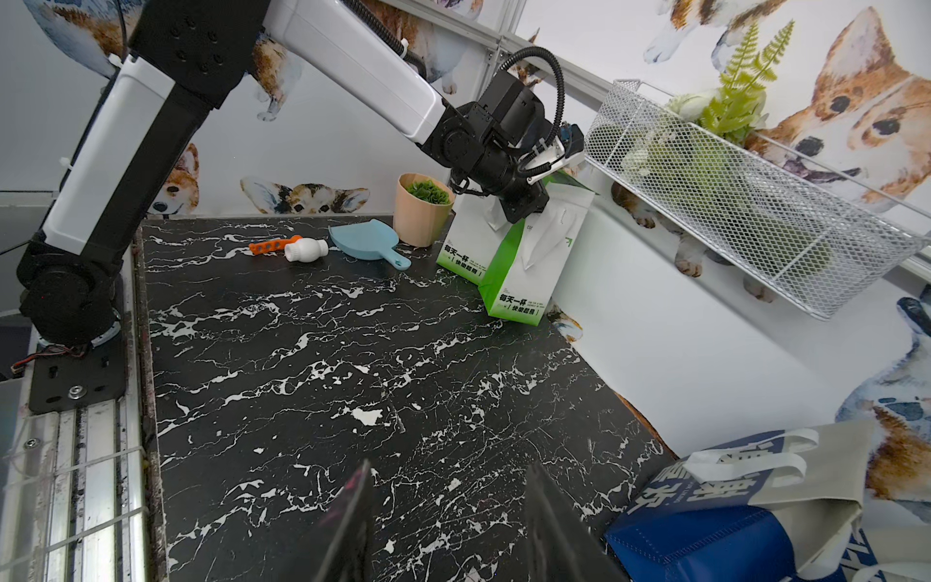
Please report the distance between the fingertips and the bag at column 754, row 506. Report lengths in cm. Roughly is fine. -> The bag at column 754, row 506 lies roughly 39 centimetres from the fingertips.
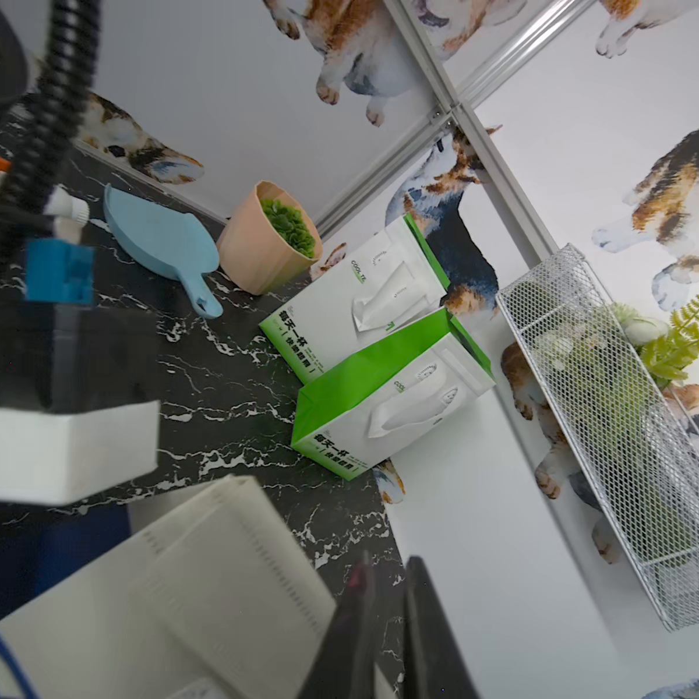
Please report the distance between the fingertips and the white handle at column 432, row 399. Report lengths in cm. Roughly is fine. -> The white handle at column 432, row 399 lies roughly 40 centimetres from the fingertips.
